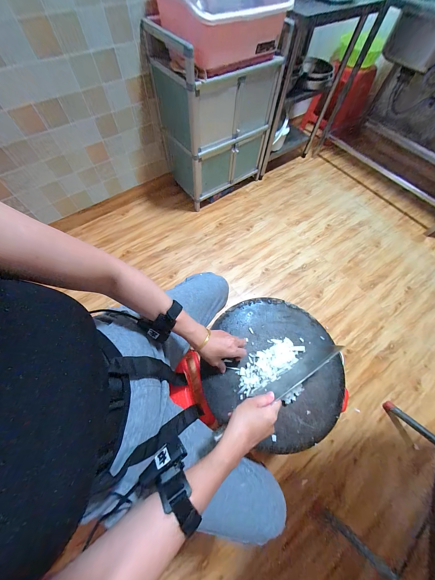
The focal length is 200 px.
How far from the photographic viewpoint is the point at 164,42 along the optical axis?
2.685ft

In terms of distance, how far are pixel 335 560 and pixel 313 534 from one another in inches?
3.37

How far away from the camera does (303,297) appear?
113.1 cm

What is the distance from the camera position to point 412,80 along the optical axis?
1.292 metres

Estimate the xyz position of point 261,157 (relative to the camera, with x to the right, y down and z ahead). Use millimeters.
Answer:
(299, -906, 1379)

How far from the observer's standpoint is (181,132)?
104.4 centimetres

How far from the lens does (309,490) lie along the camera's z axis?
2.686 ft

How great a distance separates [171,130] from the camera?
3.493ft

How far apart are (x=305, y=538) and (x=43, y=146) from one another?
6.265 ft

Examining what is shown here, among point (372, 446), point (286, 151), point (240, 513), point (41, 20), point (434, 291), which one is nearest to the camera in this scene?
point (240, 513)

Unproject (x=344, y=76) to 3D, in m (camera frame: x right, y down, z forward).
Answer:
(0.800, -1.350, 1.283)

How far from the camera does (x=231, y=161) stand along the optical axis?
1.235 metres

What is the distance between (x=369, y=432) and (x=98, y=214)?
1868 millimetres

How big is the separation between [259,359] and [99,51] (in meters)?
1.316

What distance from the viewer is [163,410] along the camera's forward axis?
38.0cm

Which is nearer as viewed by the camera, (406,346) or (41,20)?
(41,20)

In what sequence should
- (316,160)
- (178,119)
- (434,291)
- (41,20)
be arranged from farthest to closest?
(316,160) → (434,291) → (178,119) → (41,20)

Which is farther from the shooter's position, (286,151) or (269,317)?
(286,151)

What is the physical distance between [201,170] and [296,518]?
1.651 m

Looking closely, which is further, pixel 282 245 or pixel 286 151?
pixel 286 151

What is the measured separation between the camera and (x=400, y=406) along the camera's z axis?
3.068ft

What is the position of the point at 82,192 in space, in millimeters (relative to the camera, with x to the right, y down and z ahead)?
(-777, -563, 1154)

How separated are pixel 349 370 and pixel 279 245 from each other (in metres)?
0.773
